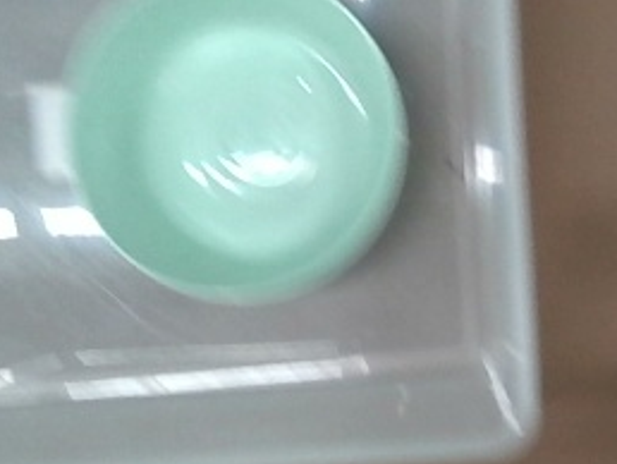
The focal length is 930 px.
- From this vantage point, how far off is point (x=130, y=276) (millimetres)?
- The estimated depth of point (x=130, y=276) from the camera is 401 millimetres.
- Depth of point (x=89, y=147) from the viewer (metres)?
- From the viewpoint of this photo, point (x=89, y=147) is 0.379 metres away.
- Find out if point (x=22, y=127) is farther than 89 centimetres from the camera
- Nope.
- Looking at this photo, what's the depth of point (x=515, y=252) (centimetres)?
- The z-distance from the camera to point (x=515, y=252) is 28.0 centimetres.
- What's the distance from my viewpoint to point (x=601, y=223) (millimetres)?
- Relative to the camera, point (x=601, y=223) sits at a depth of 371 millimetres.
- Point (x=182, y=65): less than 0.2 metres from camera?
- Nope.
